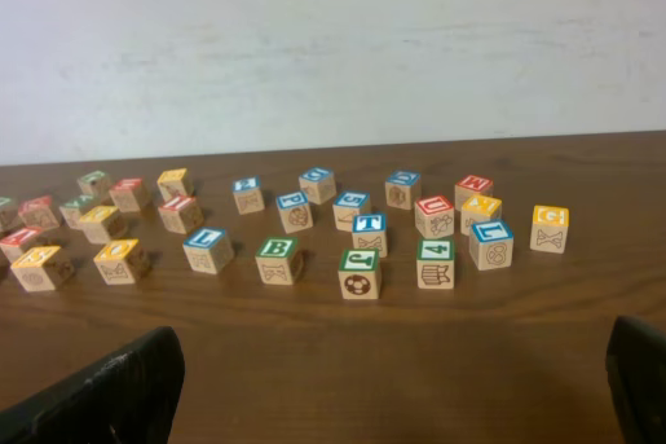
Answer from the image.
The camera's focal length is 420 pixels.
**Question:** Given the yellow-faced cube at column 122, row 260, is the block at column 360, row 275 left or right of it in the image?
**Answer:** right

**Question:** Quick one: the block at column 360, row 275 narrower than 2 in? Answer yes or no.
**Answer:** yes

